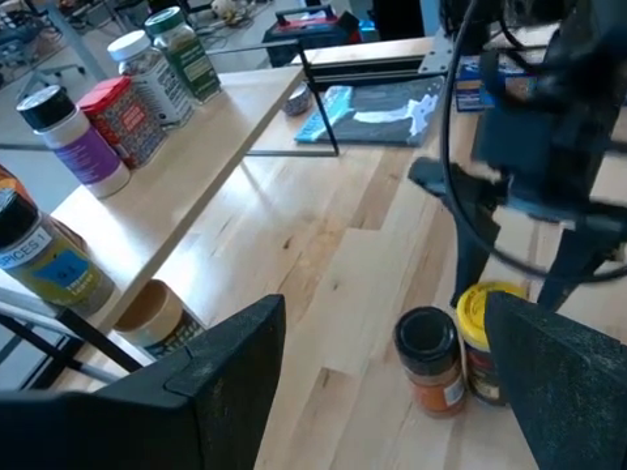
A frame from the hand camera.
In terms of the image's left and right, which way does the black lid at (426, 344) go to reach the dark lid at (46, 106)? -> left
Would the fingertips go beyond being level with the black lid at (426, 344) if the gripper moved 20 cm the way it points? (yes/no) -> yes
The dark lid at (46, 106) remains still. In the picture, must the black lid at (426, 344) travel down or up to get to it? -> up
